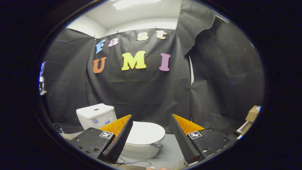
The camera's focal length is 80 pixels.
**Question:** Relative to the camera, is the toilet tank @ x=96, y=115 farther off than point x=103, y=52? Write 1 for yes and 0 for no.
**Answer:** 0

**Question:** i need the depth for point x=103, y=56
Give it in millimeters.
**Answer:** 1020mm

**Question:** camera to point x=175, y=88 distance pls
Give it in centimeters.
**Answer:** 99.3cm

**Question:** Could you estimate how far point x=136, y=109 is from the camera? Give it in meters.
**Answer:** 1.005m

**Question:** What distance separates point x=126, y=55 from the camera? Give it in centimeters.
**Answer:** 103.9cm

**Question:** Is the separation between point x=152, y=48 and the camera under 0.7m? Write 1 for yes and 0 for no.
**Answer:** 0

